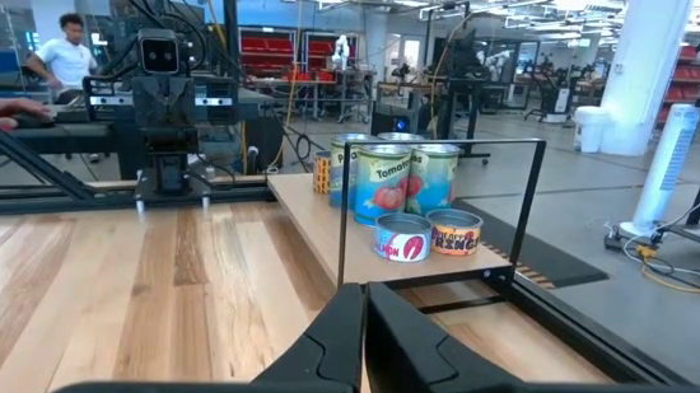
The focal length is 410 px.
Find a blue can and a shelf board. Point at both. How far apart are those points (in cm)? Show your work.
Blue can: at (429, 185), depth: about 53.7 cm
Shelf board: at (316, 218), depth: about 56.1 cm
Offset across the image: about 15.4 cm
Depth offset = 56.1 - 53.7 = 2.4 cm
Distance = sqrt(offset across the image^2 + depth offset^2) = sqrt(15.4^2 + 2.4^2) = 15.6 cm
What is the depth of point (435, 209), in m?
0.55
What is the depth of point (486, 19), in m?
4.09
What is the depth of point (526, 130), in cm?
431.4
